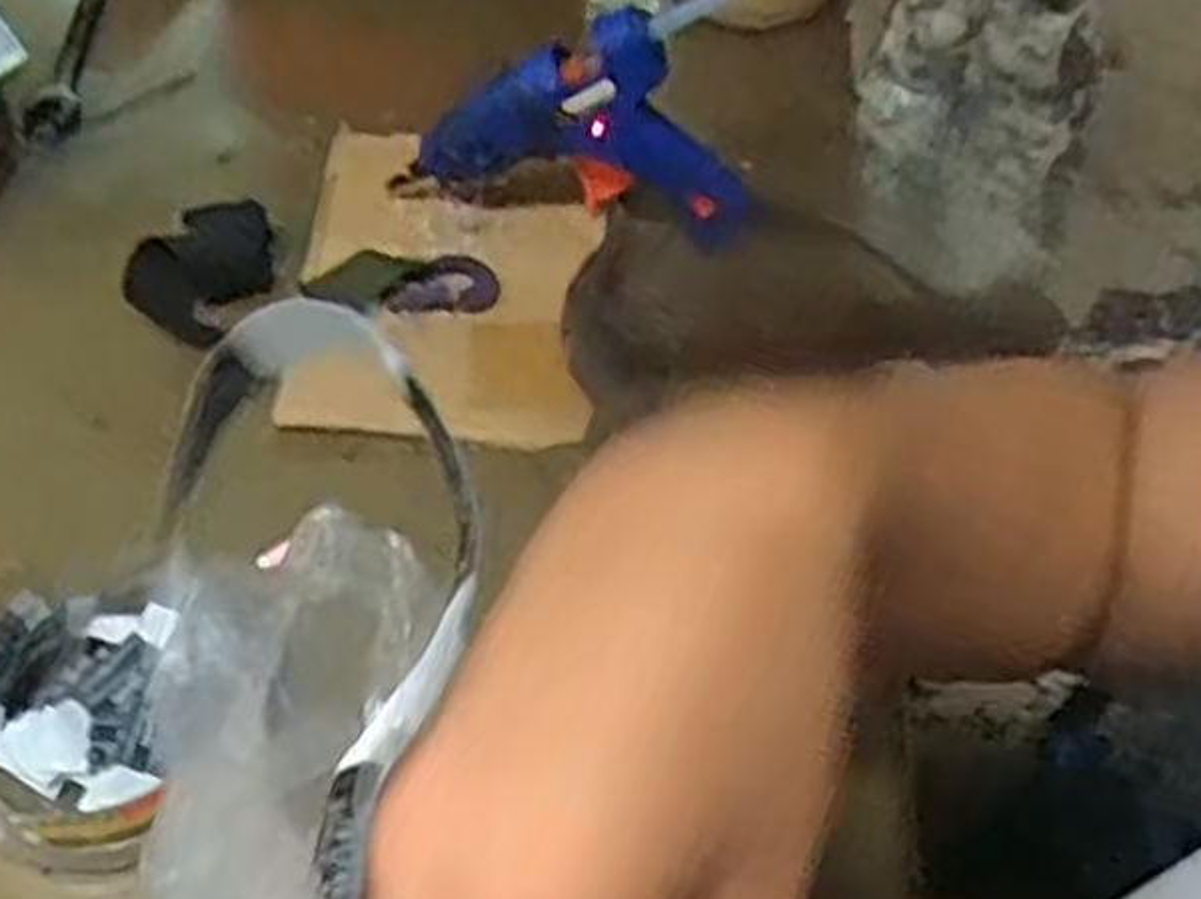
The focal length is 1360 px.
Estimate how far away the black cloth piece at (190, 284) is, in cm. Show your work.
Endpoints: (143, 319), (268, 212)
Real span ≈ 6.4 cm
Apparent span = √((268 - 143)² + (319 - 212)²) = 165 px
Distance from the camera = focal length × real span / apparent span = 1360 × 6.4 / 165 = 52.8 cm
